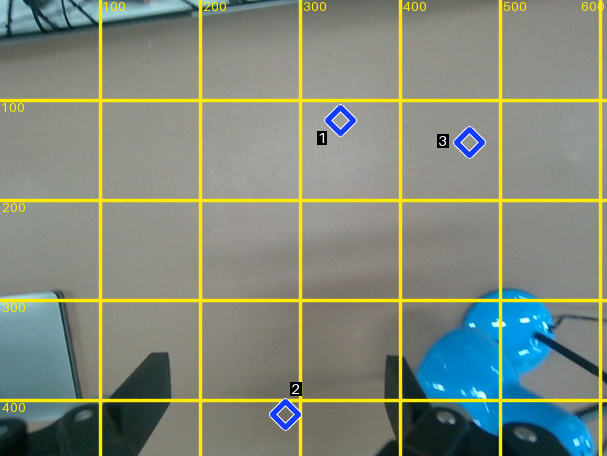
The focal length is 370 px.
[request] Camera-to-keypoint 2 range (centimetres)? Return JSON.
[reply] {"answer_cm": 59.5}
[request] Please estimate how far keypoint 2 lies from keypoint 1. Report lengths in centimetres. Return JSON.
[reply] {"answer_cm": 47.5}
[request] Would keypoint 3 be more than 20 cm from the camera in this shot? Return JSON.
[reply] {"answer": true}
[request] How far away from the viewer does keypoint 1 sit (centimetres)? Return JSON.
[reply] {"answer_cm": 55.2}
